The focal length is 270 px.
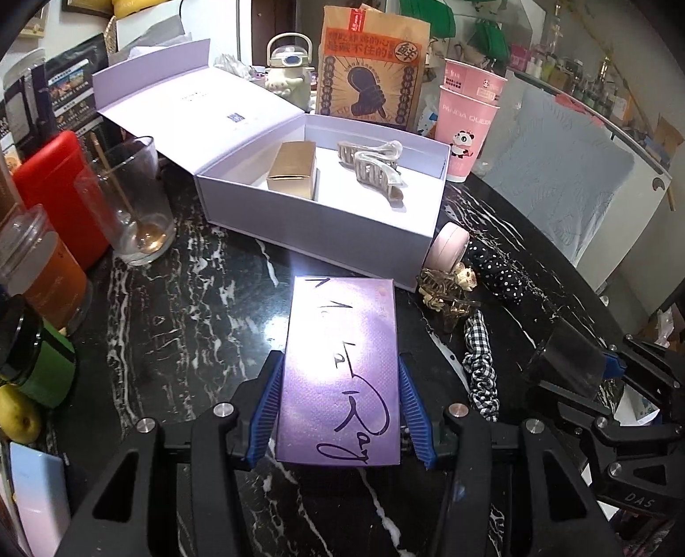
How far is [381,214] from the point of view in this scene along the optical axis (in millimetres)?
281

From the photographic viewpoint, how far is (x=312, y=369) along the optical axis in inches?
4.21

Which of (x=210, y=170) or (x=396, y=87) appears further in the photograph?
(x=396, y=87)

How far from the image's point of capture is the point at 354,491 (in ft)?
0.402

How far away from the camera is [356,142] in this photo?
0.361 meters

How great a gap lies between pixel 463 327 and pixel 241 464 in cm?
19.0

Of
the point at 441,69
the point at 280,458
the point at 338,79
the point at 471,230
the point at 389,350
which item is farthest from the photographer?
the point at 441,69

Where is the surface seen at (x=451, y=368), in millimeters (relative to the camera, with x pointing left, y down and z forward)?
(-80, 65, 179)

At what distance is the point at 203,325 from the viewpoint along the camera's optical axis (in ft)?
0.612

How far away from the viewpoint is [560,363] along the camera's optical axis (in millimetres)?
98

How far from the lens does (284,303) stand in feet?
0.674

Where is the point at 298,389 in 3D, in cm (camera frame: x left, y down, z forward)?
(1.8, 4.5, 10.2)

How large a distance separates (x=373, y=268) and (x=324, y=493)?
169 millimetres

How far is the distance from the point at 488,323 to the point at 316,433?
17.7cm

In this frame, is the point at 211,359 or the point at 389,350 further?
the point at 211,359

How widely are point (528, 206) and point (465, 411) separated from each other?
0.853 meters

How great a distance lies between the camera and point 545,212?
638mm

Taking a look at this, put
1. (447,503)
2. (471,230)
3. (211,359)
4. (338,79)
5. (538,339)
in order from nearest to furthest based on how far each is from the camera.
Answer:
(447,503) < (211,359) < (538,339) < (471,230) < (338,79)

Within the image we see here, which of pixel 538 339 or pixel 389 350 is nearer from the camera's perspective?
pixel 389 350

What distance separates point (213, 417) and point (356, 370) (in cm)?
6.0

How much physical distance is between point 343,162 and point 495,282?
253mm

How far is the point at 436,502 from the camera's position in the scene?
117mm

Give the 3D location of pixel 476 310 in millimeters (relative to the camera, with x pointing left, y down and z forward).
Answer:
(-102, 23, 188)
